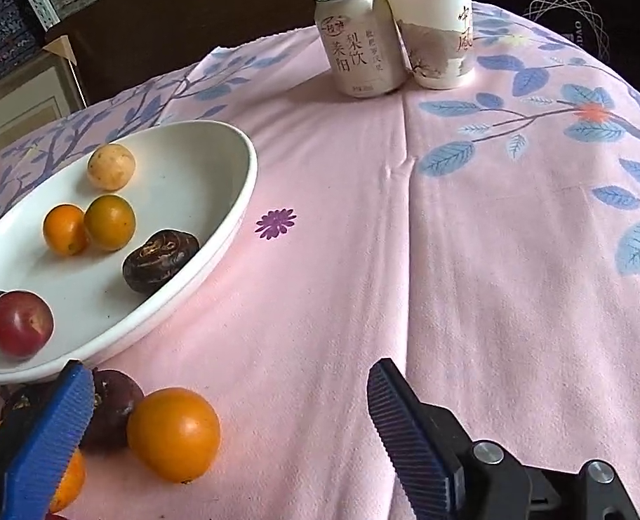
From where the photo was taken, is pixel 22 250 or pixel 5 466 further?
pixel 22 250

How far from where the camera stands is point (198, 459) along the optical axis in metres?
0.146

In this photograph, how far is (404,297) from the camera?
197 millimetres

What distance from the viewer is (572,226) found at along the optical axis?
0.616ft

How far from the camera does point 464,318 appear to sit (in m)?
0.178

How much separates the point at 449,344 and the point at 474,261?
0.045 m

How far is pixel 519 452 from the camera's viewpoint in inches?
5.24

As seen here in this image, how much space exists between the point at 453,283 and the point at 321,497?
4.27 inches

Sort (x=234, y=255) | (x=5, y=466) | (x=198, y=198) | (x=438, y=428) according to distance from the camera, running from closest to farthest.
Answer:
(x=5, y=466) < (x=438, y=428) < (x=234, y=255) < (x=198, y=198)

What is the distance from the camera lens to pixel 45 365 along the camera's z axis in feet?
0.536

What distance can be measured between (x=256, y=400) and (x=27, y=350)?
132mm

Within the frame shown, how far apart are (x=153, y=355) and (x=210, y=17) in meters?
1.043

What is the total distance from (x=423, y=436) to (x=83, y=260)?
0.270 m

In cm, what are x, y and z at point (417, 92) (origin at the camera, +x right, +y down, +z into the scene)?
(8.3, -13.4, 32.9)

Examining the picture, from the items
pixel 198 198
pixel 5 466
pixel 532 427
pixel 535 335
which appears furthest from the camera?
pixel 198 198

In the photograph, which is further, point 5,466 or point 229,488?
point 229,488

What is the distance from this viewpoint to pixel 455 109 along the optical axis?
0.291 m

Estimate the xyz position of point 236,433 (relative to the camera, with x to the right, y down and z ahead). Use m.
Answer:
(-0.033, 0.073, 0.170)

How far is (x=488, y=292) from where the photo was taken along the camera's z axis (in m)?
0.183

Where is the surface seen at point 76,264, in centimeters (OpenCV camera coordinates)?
(-17.2, 0.4, 27.3)

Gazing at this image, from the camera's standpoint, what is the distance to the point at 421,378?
0.546ft

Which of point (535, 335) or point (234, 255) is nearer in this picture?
point (535, 335)

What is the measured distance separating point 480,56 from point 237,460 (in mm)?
359
